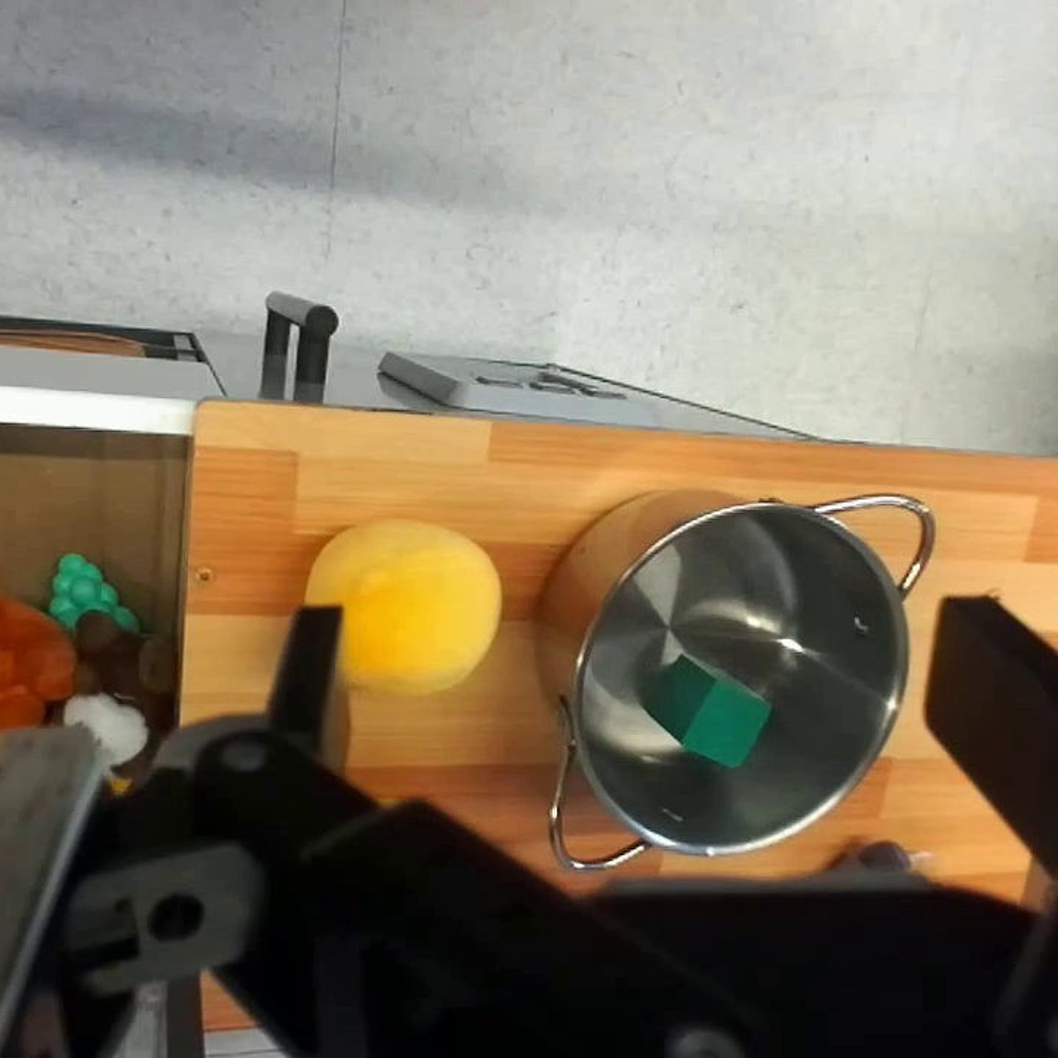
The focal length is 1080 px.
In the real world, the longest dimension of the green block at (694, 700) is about 0.045 m.
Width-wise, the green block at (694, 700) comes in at 0.031 m.
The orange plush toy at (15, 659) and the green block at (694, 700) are 0.260 m apart.
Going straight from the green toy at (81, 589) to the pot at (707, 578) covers 0.256 m.
